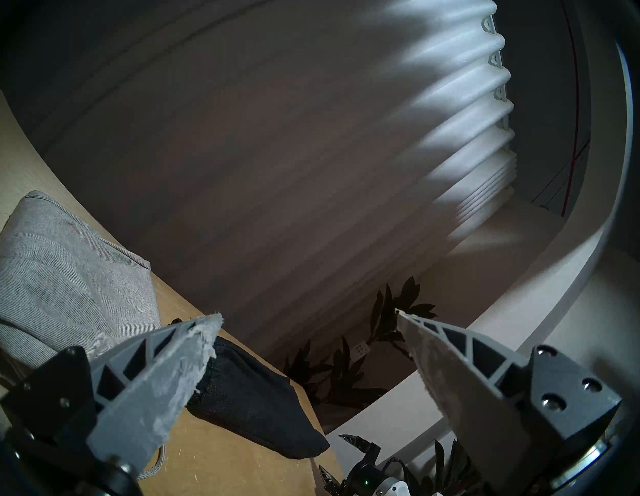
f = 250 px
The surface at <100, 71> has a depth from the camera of 58.3cm.
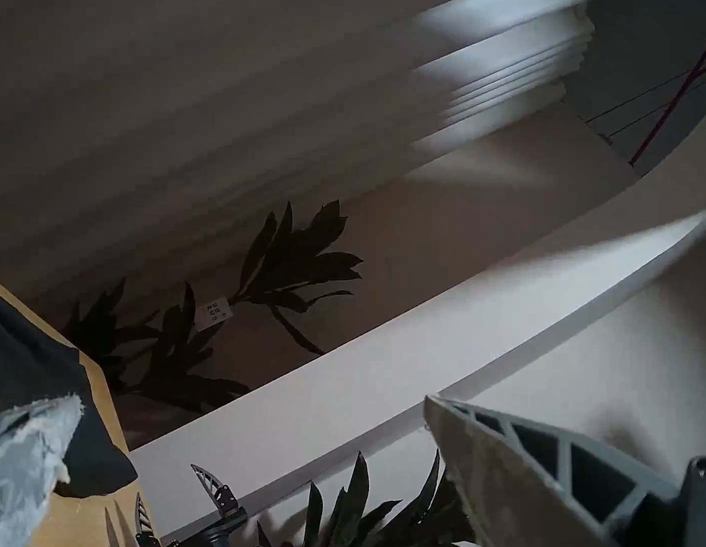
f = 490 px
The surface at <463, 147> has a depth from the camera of 222.3cm.
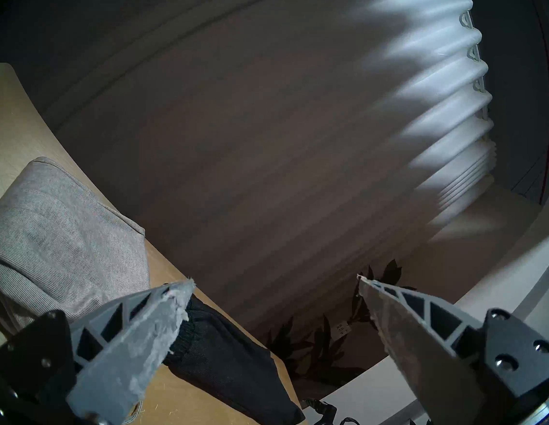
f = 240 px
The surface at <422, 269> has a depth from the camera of 164.8cm.
